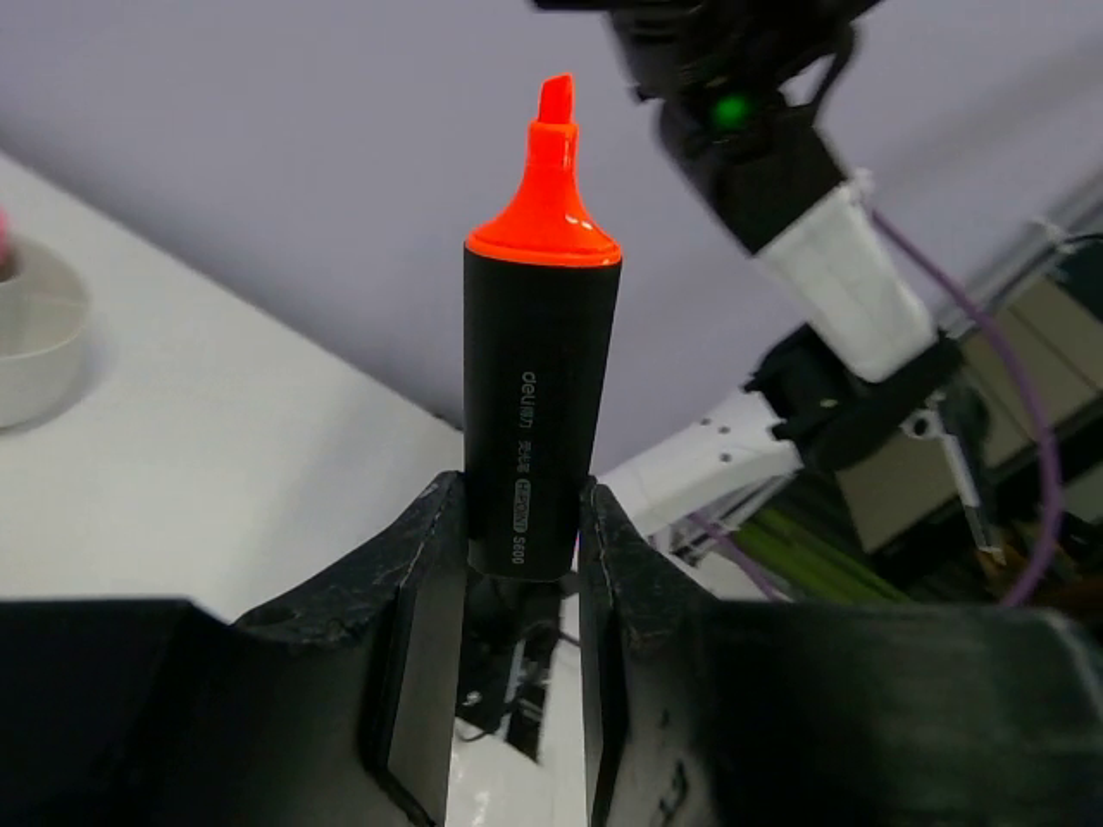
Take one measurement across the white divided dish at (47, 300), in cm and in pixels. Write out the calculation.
Actual size ≈ 12.5 cm
Edges: (45, 248), (45, 414)
Size in pixels = 414 − 248 = 166 px
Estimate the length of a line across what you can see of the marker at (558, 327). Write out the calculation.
Actual size ≈ 2.6 cm
Edges: (466, 327), (610, 327)
Size in pixels = 610 − 466 = 144 px
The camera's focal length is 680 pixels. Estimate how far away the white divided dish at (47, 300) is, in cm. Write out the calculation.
Distance = focal length × actual size ÷ size in pixels = 680 × 12.5 ÷ 166 = 51.2 cm
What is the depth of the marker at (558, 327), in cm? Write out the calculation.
Distance = focal length × actual size ÷ size in pixels = 680 × 2.6 ÷ 144 = 12.3 cm
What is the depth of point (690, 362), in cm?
77.9
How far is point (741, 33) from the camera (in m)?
0.266
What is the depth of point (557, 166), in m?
0.110
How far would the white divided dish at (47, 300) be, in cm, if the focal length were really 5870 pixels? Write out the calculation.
Distance = focal length × actual size ÷ size in pixels = 5870 × 12.5 ÷ 166 = 442.0 cm
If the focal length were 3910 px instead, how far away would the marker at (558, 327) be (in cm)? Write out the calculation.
Distance = focal length × actual size ÷ size in pixels = 3910 × 2.6 ÷ 144 = 70.6 cm
